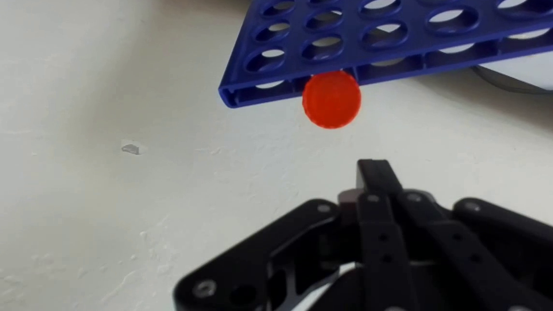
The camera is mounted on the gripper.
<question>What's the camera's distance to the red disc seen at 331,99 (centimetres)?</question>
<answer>~18.8 cm</answer>
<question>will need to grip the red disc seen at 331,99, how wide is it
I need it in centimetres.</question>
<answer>~3.1 cm</answer>
